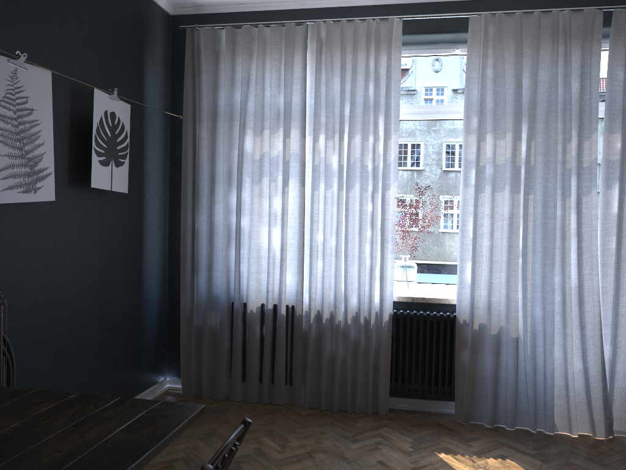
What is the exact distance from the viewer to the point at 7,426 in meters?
1.62

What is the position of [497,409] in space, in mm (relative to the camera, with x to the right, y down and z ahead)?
(1258, 1133, 3701)

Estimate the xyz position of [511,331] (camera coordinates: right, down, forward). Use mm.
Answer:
(1328, 587, 3628)

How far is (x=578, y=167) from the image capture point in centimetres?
352

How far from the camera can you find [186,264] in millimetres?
4102

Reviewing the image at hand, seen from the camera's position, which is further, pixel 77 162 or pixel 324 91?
pixel 324 91

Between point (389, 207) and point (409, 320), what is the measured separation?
81 centimetres

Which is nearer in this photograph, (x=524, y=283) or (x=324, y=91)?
(x=524, y=283)

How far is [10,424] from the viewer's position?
164 cm

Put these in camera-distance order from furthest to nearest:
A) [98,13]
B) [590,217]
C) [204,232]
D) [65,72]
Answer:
1. [204,232]
2. [590,217]
3. [98,13]
4. [65,72]

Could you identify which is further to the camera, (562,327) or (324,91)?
(324,91)

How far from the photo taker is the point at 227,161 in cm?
400

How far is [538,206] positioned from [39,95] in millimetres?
3048

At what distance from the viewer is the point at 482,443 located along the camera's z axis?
3.40m

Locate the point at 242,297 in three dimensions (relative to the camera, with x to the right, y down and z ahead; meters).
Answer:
(-0.53, 0.40, 4.07)

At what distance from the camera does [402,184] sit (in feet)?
13.7

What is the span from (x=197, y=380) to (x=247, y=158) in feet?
5.70

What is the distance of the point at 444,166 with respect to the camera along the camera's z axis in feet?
13.5

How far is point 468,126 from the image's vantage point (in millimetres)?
3680

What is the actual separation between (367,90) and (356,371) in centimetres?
198

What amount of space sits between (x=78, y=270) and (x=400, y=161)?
94.6 inches

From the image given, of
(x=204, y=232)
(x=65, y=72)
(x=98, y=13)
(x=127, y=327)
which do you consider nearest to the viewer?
(x=65, y=72)

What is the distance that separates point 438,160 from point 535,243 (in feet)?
3.16
